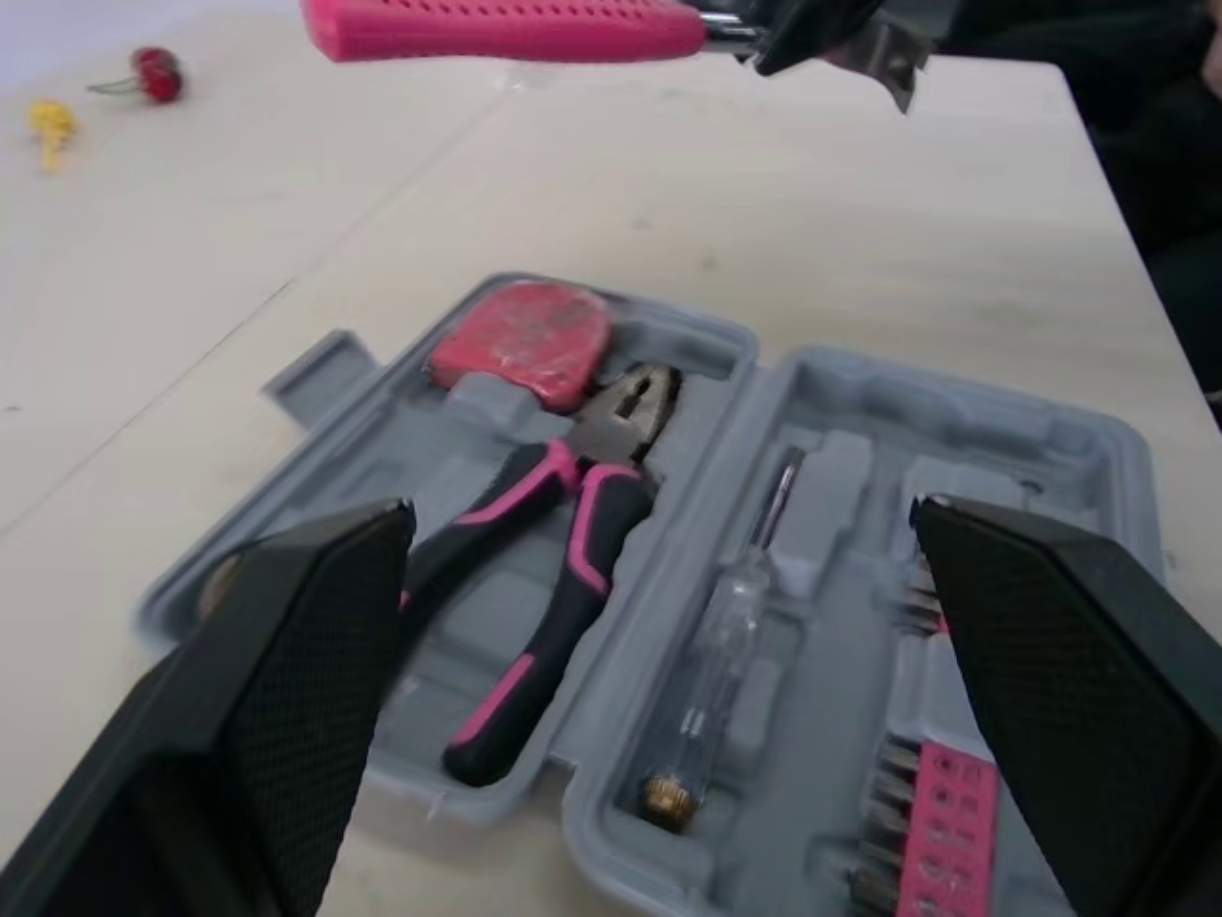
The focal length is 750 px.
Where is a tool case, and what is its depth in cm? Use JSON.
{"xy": [850, 692], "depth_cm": 18.7}
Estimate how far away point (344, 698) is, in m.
0.07
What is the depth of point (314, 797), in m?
0.07
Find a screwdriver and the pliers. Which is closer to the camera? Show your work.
Screwdriver: at (718, 654), depth ≈ 18.7 cm
Pliers: at (592, 463), depth ≈ 23.7 cm
Depths: 18.7 < 23.7
Closer: screwdriver
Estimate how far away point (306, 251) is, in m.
0.38
